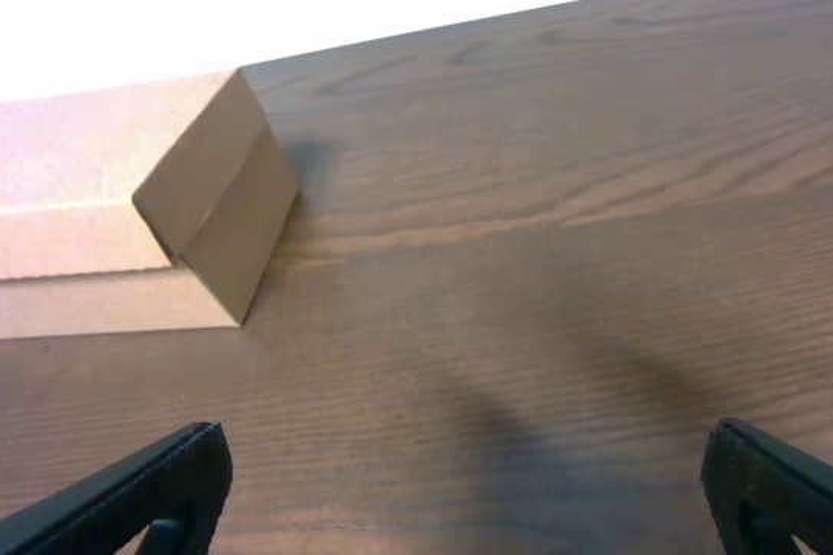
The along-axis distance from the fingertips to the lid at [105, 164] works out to 7 inches.
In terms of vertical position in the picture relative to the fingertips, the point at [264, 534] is further down.
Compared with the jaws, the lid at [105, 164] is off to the left.
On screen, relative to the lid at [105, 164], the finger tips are lower.
